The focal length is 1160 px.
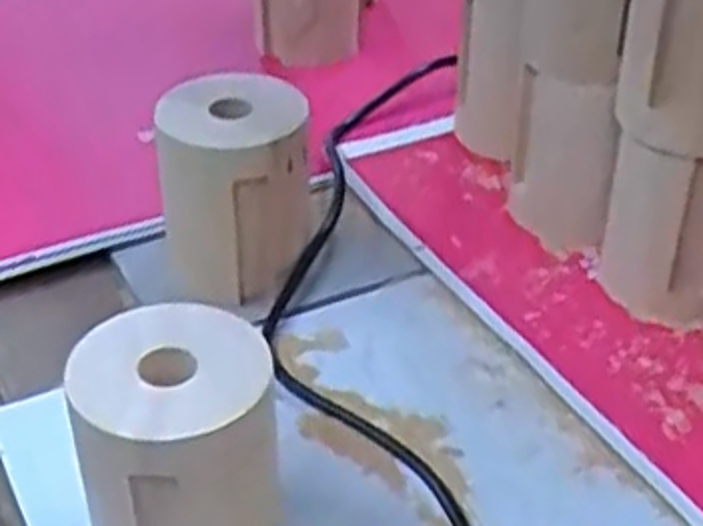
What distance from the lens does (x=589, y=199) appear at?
0.66 meters

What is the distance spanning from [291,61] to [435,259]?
0.975 ft

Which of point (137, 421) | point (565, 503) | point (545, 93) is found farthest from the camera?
point (545, 93)

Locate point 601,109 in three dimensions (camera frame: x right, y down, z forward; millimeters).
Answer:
(132, -81, 634)

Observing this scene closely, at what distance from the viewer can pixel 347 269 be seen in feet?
2.15

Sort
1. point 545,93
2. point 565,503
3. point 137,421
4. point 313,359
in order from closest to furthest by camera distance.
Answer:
point 137,421 < point 565,503 < point 313,359 < point 545,93

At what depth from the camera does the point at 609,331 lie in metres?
0.62

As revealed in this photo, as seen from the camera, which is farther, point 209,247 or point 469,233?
point 469,233

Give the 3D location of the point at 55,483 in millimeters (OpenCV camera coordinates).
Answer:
(-137, 102, 522)

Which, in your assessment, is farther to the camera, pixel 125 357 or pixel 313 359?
pixel 313 359

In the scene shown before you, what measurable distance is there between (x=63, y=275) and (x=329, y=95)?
0.810ft

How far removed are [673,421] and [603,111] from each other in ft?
0.57

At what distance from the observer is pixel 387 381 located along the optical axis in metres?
0.59

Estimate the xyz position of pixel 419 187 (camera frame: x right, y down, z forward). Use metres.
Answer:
(0.042, -0.048, 0.738)

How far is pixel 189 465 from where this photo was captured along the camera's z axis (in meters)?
0.42

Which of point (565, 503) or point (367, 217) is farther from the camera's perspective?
point (367, 217)

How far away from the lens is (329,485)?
0.53 meters

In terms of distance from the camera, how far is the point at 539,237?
2.269 feet

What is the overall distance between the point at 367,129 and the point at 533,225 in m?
0.15

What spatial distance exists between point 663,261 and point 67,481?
1.072ft

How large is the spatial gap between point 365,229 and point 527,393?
0.16 m

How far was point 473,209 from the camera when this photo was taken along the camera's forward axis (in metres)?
0.72

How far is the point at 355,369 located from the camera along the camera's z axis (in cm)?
59.7
